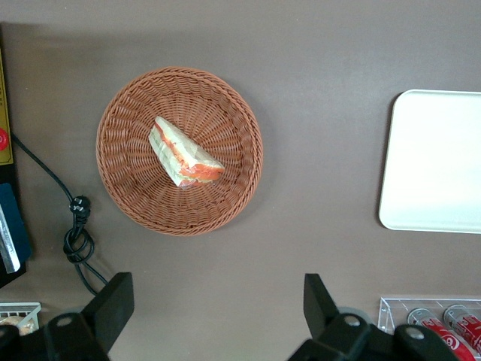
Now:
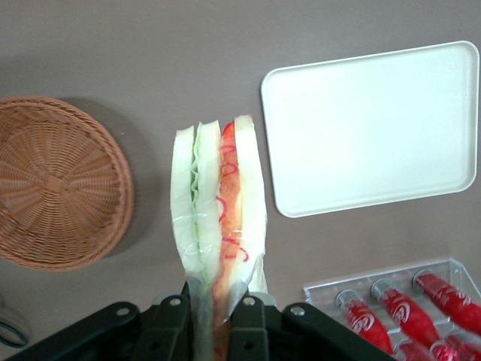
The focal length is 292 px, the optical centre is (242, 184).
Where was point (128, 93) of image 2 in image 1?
[270, 84]
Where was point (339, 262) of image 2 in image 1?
[420, 280]
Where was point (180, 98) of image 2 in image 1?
[316, 97]
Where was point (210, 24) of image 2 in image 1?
[362, 37]
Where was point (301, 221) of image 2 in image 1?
[395, 234]
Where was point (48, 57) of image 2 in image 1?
[207, 37]
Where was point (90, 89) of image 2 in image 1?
[236, 73]
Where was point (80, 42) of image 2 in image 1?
[239, 29]
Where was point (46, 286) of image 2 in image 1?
[142, 247]
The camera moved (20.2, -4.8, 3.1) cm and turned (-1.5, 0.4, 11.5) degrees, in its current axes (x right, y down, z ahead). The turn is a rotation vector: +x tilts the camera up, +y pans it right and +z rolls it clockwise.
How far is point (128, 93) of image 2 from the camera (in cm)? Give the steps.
In image 1: (270, 84)
Lens distortion: small
Corrected for the turn = (270, 84) rotated by (1.5, -0.4, -11.5) degrees = (247, 72)
Parallax in x = 247 − 128 = 119 px
Pixels from centre = 247 − 242 = 5 px
Depth = (focal length × move right − pixels from centre × move ahead) ÷ parallax = (292 × 20.2 − 5 × 3.1) ÷ 119 = (5898.4 − 15.5) ÷ 119 = 5882.9 ÷ 119 = 49.4 cm
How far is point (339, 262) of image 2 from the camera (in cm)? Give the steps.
In image 1: (420, 280)
Lens distortion: small
Corrected for the turn = (420, 280) rotated by (1.5, -0.4, -11.5) degrees = (431, 235)
Parallax in x = 431 − 339 = 92 px
Pixels from centre = 431 − 242 = 189 px
Depth = (focal length × move right − pixels from centre × move ahead) ÷ parallax = (292 × 20.2 − 189 × 3.1) ÷ 92 = (5898.4 − 585.9) ÷ 92 = 5312.5 ÷ 92 = 57.7 cm
